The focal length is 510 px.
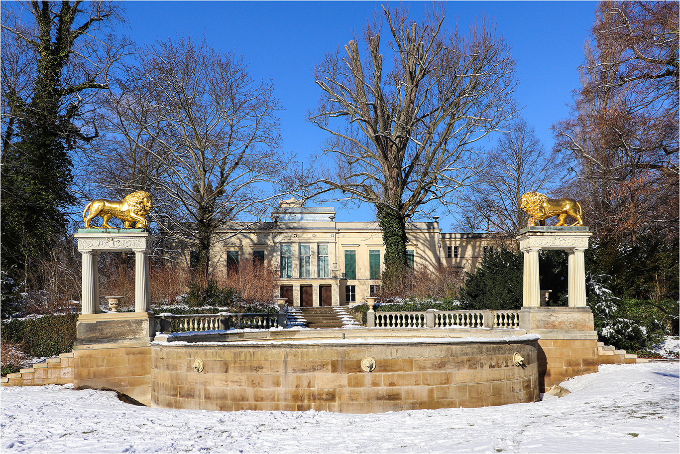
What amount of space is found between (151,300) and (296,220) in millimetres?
16416

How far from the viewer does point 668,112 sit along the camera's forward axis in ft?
57.9

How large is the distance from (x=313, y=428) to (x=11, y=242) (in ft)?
53.5

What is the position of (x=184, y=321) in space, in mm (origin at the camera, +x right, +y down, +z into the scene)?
(-5070, 3066, 16484)

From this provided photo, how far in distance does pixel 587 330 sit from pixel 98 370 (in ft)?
46.2

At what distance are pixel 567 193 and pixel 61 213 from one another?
26481 millimetres

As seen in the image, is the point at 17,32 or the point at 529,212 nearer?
the point at 529,212

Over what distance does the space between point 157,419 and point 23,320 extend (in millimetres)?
9079

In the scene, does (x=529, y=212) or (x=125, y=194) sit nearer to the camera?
(x=529, y=212)

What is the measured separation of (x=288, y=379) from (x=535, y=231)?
8.56 metres

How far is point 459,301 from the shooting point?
769 inches

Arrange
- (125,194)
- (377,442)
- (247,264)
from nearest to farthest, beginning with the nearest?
(377,442), (125,194), (247,264)

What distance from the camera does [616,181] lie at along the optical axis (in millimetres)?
19391

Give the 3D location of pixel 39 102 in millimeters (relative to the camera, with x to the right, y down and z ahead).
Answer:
(-11749, -4847, 19781)

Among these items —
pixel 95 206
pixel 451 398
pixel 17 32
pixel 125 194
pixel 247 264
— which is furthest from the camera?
pixel 247 264

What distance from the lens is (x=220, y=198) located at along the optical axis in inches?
986

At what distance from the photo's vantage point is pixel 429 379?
38.4 feet

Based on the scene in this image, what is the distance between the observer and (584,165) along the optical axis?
26609mm

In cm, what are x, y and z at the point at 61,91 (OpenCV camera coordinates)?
(-1144, -556, 2078)

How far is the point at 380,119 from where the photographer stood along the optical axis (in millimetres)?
25688

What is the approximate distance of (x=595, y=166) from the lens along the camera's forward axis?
70.1ft

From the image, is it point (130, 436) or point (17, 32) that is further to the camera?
point (17, 32)

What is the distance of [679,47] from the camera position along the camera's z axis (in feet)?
54.6
